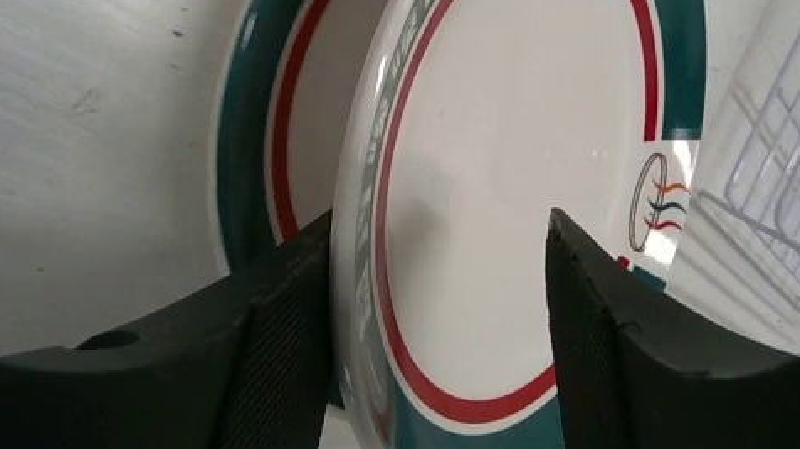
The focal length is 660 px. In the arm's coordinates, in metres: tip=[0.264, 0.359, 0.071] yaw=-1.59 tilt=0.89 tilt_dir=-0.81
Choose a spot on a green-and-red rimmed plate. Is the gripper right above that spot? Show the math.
Green-and-red rimmed plate: pixel (298, 24)
Where the gripper would land: (337, 169)
Error right in the image: about -0.013 m
Error up in the image: about 0.042 m
Image right, in the arm's axes = (cos(yaw), sin(yaw)) = (cos(-1.59), sin(-1.59)) = (-0.019, -1.000)
Image up, in the arm's axes = (-sin(yaw), cos(yaw)) = (1.000, -0.019)
Move = error right * image right + error up * image up = -0.013 * (-0.019, -1.000) + 0.042 * (1.000, -0.019) = (0.042, 0.012) m
Target = tip + move = (0.264, 0.359) + (0.042, 0.012) = (0.306, 0.371) m
Length of the move = sqrt(0.042^2 + 0.012^2) = 0.044 m
Lined up (within 0.02 m)? 0.044 >= 0.02, so no
